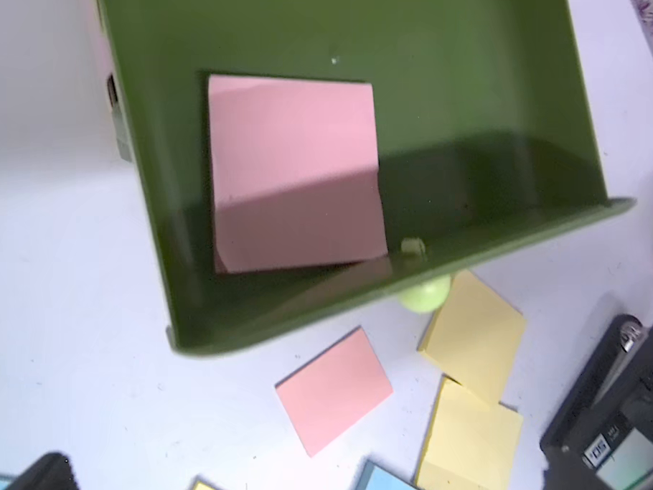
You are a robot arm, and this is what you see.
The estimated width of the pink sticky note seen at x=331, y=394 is 0.053 meters.
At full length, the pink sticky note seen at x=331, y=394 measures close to 0.075 meters.
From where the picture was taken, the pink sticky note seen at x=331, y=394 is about 0.350 meters away.
